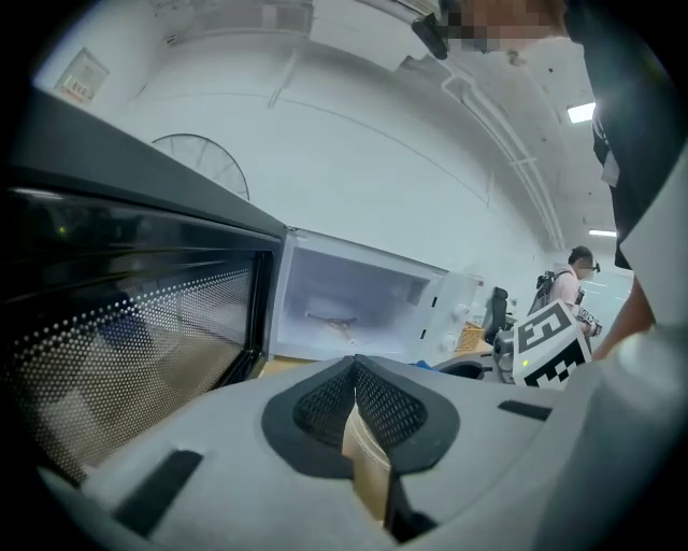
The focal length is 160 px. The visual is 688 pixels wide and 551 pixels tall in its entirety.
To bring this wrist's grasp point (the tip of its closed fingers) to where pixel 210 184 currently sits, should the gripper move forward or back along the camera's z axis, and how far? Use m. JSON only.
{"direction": "back", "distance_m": 0.046}

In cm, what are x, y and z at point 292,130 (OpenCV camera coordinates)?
(-41.7, -109.0, 94.7)

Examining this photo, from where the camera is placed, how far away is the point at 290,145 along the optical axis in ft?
3.173

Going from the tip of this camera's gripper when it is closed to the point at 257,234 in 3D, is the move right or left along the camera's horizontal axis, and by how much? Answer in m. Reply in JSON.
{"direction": "left", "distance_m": 0.093}

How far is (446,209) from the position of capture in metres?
1.423

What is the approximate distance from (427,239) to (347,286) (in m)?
1.170

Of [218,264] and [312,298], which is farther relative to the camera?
[312,298]

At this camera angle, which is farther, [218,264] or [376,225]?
[376,225]

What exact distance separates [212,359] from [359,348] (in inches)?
11.12

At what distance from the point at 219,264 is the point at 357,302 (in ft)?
1.619

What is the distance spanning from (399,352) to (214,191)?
1.325ft

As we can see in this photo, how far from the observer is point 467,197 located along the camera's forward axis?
1.485 metres

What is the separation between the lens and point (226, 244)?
99 millimetres

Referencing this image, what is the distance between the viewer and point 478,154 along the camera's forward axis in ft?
4.772

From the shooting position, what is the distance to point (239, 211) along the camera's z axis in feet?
0.322

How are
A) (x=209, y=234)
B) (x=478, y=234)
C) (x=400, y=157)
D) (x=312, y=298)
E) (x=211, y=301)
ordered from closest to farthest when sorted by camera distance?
(x=209, y=234), (x=211, y=301), (x=312, y=298), (x=400, y=157), (x=478, y=234)

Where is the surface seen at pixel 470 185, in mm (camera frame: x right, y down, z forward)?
(1407, -1045, 1482)

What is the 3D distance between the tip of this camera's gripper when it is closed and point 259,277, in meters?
0.163

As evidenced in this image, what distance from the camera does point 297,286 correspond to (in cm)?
52.6

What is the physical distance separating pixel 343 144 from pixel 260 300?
1363mm

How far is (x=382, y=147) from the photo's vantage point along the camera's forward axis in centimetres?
115.1

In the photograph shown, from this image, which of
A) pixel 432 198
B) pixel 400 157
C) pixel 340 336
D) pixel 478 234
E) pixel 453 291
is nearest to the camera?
pixel 453 291

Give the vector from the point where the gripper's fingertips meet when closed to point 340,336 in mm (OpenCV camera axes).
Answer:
(-28, 92, 266)

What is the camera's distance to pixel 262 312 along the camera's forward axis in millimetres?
214

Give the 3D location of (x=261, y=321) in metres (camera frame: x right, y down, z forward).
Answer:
(-0.126, 0.066, 0.215)

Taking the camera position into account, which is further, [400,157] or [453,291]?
[400,157]

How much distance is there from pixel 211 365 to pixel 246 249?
114 mm
